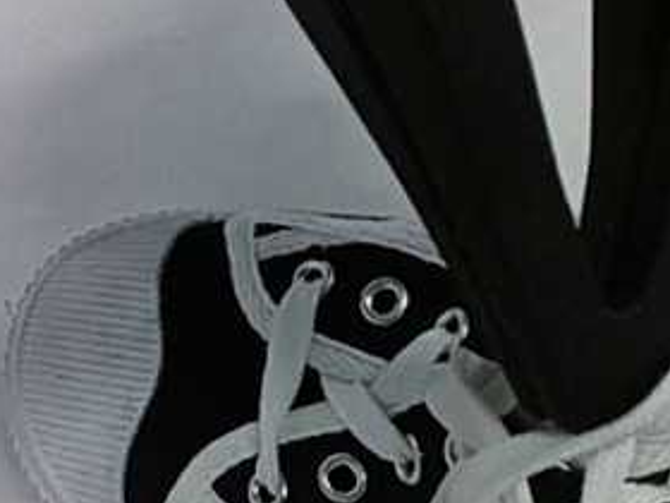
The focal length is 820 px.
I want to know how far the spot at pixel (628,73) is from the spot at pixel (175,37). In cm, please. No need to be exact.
around 19 cm

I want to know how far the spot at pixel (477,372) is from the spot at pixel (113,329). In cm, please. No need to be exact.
around 9 cm

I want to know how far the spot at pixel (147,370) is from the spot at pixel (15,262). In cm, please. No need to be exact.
around 10 cm

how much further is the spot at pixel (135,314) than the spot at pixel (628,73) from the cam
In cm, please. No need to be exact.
around 7 cm

